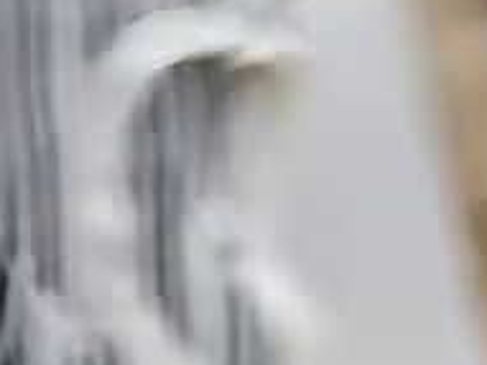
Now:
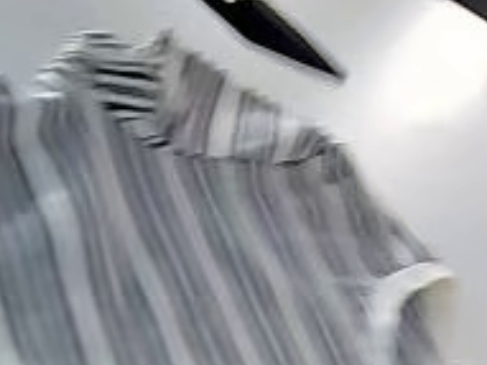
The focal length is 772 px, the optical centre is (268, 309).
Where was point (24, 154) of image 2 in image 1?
out of view
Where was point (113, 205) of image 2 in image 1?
out of view
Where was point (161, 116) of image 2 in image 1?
out of view
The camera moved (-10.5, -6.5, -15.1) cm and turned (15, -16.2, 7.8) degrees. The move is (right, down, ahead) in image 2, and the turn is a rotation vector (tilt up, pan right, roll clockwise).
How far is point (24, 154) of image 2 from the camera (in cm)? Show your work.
In image 1: out of view, so can't triangulate
Estimated depth ~ 28.8 cm
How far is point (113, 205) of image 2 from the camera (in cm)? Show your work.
In image 1: out of view, so can't triangulate
Estimated depth ~ 30.1 cm
